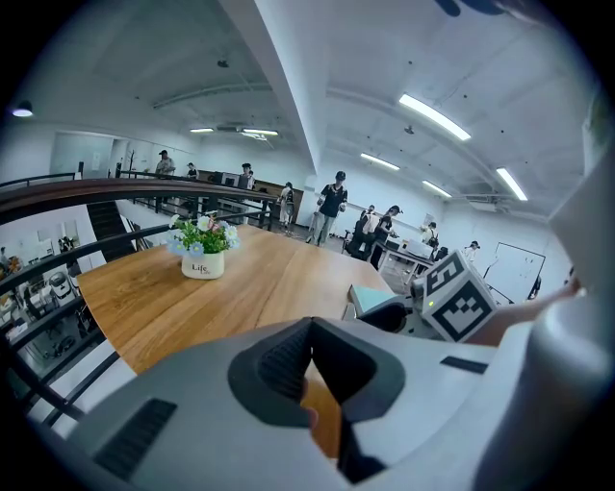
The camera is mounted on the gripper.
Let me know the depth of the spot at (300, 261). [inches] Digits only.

27.1

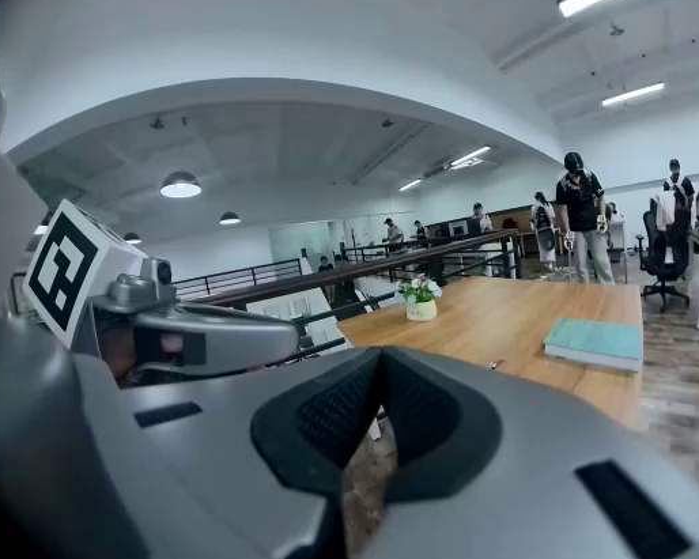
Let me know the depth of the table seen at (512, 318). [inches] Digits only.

23.8

